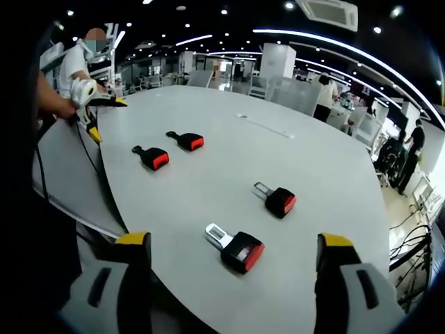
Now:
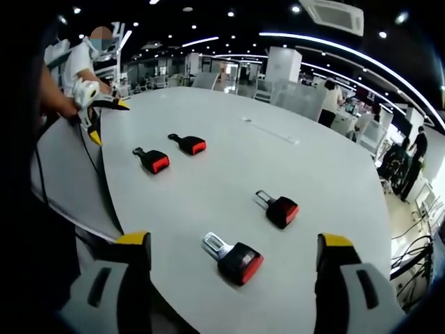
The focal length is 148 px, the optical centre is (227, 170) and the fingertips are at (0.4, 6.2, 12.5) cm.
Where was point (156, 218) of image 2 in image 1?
[156, 213]
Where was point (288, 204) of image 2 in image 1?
[286, 195]
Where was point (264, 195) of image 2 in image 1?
[262, 187]
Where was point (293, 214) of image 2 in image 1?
[290, 204]
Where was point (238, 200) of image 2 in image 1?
[237, 193]
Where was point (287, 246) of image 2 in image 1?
[286, 235]
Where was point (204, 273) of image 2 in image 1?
[206, 263]
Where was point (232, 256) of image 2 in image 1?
[234, 245]
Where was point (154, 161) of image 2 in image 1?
[154, 158]
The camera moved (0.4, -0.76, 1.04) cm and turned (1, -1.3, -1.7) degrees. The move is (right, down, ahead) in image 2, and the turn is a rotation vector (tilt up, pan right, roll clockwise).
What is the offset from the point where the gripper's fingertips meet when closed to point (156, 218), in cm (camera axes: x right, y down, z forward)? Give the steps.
Match in image 1: (156, 213)
Lens distortion: too large to triangulate
Depth ≈ 22.5 cm
Right of the camera ≈ -12.3 cm
Down from the camera ≈ 8.2 cm
From the fingertips = (right, down, depth) - fingertips = (-12.3, 8.2, 22.5) - (0.4, 6.2, 12.5) = (-12.7, 2.0, 10.0) cm
If I closed now, would that point be between the fingertips? no
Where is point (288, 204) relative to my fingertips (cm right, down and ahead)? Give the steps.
Match in image 1: (286, 195)
Lens distortion: small
With the camera's turn undone = (286, 195) rotated by (-1, 1.3, 1.7) degrees = (289, 200)
Disparity in y = 200 - 204 = -4 px, too small to triangulate
Depth ≈ 23.7 cm
Right of the camera ≈ 10.7 cm
Down from the camera ≈ 5.9 cm
From the fingertips = (right, down, depth) - fingertips = (10.7, 5.9, 23.7) - (0.4, 6.2, 12.5) = (10.3, -0.3, 11.2) cm
If I closed now, would that point be between the fingertips? no
